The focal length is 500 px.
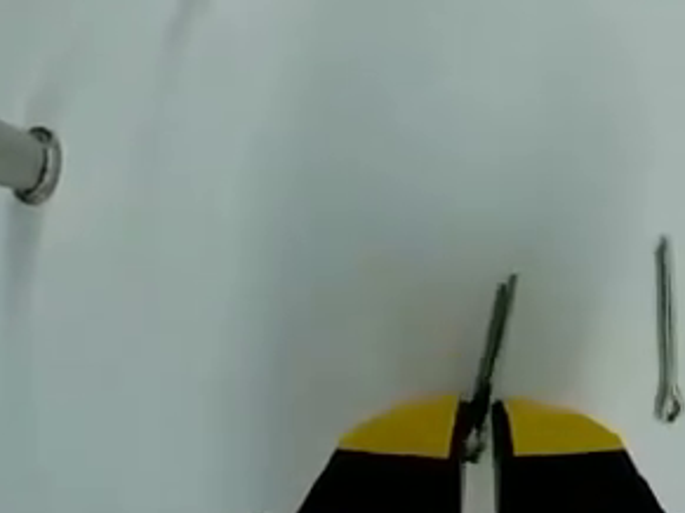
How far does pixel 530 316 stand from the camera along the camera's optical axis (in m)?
0.12

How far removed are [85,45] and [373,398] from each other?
0.15 m

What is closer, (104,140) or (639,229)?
(639,229)

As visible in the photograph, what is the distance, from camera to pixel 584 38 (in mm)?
121

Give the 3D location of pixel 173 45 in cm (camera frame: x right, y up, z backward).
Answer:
(-5.7, 6.4, -14.4)

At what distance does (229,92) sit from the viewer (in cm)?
14.0

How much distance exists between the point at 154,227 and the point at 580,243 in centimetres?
12.1

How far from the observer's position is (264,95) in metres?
0.14

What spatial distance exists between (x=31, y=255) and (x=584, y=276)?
177 millimetres

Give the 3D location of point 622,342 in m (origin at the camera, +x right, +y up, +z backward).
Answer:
(0.073, -0.025, -0.118)

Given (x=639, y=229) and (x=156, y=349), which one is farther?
(x=156, y=349)

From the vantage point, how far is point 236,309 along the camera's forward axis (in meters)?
0.14

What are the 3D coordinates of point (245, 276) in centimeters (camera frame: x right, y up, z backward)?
(-2.7, -0.6, -13.7)

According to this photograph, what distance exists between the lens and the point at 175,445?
0.14 metres

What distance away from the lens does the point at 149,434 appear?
0.468ft

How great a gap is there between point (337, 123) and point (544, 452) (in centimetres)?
9.7

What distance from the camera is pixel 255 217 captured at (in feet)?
0.45

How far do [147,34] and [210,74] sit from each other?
1.27 inches

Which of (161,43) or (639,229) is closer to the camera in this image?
(639,229)

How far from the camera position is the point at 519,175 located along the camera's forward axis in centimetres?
12.4

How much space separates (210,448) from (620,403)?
116 millimetres
